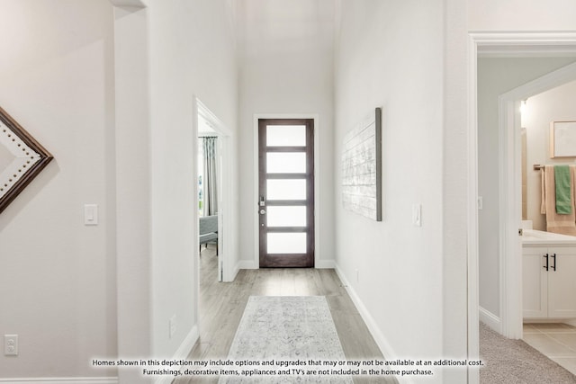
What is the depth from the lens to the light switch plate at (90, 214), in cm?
203.7
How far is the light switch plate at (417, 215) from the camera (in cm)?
190.4
